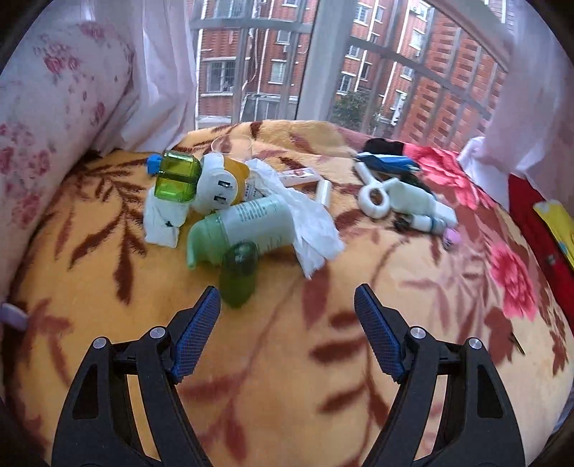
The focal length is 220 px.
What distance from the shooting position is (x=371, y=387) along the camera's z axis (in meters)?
0.123

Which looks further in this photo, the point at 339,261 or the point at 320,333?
the point at 339,261

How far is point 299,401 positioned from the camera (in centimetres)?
11.2

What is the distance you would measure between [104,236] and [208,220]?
11.7 cm

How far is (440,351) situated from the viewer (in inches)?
2.45

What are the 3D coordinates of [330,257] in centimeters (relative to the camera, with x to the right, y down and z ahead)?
(3.5, 1.9, 17.9)

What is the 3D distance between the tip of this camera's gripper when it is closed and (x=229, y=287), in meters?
0.045

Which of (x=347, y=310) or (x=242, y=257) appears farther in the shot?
(x=347, y=310)

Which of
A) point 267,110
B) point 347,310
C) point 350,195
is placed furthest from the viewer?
point 267,110

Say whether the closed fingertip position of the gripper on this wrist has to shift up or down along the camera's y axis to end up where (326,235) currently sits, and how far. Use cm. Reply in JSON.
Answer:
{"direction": "up", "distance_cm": 3.4}

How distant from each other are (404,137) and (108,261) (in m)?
0.698

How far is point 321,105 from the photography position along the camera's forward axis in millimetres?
341

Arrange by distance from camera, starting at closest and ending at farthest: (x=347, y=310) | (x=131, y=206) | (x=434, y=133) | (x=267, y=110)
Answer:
(x=347, y=310), (x=131, y=206), (x=267, y=110), (x=434, y=133)

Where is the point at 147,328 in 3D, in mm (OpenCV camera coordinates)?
(-100, 67, 123)

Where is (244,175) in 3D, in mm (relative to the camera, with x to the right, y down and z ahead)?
(-43, -56, 206)

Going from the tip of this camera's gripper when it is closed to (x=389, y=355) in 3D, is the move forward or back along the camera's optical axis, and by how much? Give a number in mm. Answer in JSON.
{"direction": "back", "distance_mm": 62}

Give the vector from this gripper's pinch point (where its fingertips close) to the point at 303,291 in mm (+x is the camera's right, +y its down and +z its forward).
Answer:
(12, 11, 42)

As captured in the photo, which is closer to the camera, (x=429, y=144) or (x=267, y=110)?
(x=267, y=110)

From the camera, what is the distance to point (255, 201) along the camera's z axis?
0.589ft

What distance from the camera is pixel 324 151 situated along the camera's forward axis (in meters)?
0.331

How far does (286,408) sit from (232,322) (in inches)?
2.81

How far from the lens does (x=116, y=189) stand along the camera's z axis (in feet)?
0.668

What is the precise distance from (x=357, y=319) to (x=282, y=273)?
7.2 cm

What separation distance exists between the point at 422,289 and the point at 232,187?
0.208 m

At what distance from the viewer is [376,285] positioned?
0.614 ft

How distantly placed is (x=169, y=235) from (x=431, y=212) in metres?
0.323

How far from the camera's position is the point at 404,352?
0.064 metres
